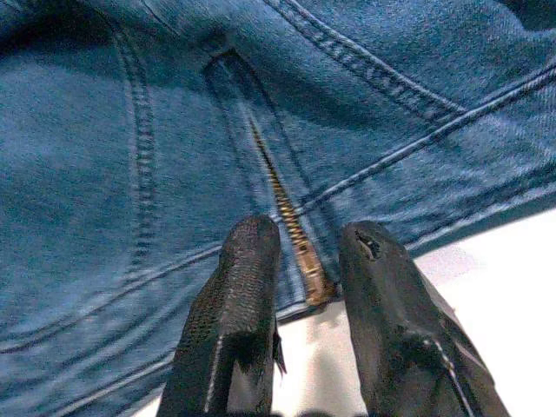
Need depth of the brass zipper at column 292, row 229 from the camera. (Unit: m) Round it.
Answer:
Approximately 0.12m.
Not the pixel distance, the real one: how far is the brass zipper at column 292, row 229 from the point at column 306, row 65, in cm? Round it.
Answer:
Approximately 6cm.
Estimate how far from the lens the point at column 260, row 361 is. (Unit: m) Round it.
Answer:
Approximately 0.06m.
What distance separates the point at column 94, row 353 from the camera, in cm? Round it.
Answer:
Approximately 13cm.
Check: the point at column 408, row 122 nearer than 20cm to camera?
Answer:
Yes.
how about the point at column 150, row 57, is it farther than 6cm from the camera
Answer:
Yes.
